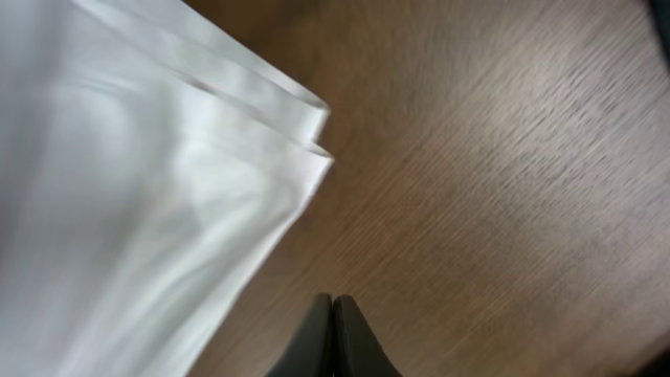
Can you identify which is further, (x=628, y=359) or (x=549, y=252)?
(x=628, y=359)

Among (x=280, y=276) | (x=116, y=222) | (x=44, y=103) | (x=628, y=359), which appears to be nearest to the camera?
(x=44, y=103)

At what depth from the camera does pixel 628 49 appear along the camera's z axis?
14.4cm

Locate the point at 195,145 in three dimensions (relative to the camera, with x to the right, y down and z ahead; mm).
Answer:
(-54, -17, 134)

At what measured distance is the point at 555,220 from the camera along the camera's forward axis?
172 mm

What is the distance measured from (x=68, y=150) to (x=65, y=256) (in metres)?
0.05

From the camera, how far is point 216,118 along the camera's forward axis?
0.13 metres

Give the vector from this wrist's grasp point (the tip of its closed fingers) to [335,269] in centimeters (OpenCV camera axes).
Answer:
(0.2, 0.5, 7.0)

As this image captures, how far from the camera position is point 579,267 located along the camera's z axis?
186 millimetres

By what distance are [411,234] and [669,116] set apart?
13.2 cm

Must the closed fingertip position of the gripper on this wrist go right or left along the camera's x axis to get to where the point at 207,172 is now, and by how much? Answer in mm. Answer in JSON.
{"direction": "left", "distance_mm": 50}

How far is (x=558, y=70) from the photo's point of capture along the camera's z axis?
143 millimetres

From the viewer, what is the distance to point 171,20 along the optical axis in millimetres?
117

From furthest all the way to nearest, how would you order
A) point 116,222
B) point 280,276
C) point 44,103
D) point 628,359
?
point 628,359 → point 280,276 → point 116,222 → point 44,103

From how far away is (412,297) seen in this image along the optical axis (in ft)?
0.58

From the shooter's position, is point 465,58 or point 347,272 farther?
point 347,272

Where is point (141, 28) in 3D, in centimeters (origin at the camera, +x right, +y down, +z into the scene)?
(-6.6, -5.5, 11.7)

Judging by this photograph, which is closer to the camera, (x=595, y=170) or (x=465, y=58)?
(x=465, y=58)

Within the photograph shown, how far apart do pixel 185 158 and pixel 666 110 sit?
0.710 feet

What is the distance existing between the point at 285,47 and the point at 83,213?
0.347ft

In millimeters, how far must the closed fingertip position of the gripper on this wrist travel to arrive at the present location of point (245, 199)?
69

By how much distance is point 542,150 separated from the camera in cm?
15.6

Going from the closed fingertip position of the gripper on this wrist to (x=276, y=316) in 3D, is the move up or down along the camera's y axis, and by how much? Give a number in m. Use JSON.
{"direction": "down", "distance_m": 0.030}

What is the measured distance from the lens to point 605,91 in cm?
14.9

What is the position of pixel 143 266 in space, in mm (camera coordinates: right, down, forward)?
(-84, 35, 150)

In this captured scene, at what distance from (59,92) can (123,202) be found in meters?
0.05

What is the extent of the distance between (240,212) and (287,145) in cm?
3.6
